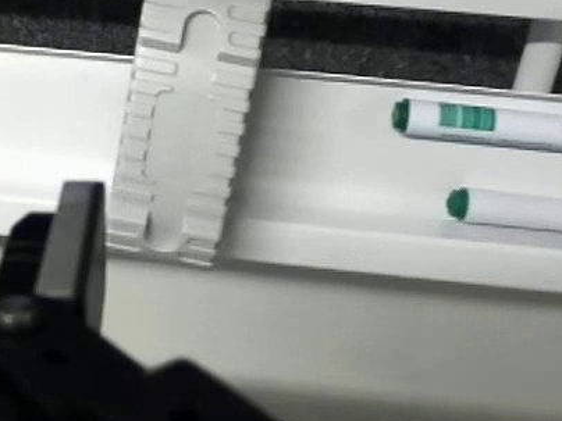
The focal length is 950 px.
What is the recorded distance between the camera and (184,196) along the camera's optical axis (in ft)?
1.442

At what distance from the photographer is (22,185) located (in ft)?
1.602

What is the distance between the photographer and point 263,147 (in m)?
0.490

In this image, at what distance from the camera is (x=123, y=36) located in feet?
3.772

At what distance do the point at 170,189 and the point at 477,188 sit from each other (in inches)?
6.37

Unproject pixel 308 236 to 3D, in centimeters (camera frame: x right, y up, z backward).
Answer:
(1.2, -1.3, -49.6)

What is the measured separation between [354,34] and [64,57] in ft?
2.390

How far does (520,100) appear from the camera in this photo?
0.479m

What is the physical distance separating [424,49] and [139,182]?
798 mm

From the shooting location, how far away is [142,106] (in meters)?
0.419

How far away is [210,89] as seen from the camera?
0.416 metres

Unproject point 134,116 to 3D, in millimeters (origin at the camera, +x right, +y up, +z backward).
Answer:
(-66, 43, -422)

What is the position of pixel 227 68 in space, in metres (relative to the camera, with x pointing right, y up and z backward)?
(-0.024, 0.062, -0.412)

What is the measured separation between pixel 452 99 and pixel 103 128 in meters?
0.173

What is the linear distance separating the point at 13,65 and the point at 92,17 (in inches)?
27.06

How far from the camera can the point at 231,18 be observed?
0.406 m

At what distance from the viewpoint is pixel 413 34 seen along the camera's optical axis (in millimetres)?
1167

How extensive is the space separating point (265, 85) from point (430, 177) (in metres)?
0.097
